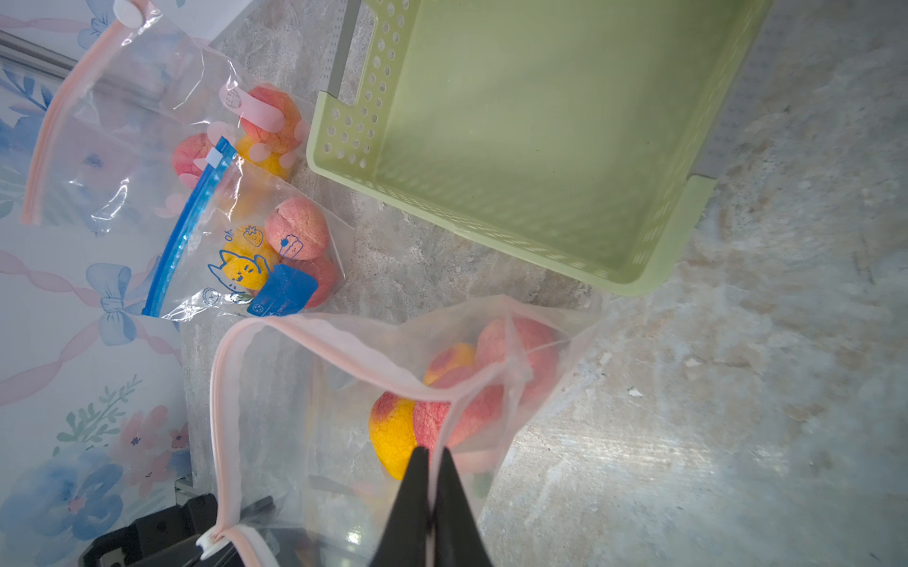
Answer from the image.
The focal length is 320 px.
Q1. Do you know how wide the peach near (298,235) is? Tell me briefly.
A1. Edge to edge, the peach near (298,235) spans 58 mm.

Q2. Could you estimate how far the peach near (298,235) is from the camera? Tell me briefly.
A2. The peach near (298,235) has a depth from the camera of 320 mm.

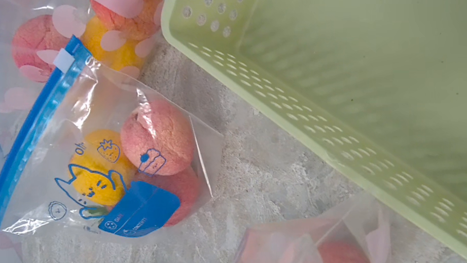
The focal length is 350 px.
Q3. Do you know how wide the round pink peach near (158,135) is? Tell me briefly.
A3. Edge to edge, the round pink peach near (158,135) spans 58 mm.

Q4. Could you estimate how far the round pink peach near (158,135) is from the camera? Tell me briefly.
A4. The round pink peach near (158,135) has a depth from the camera of 288 mm.

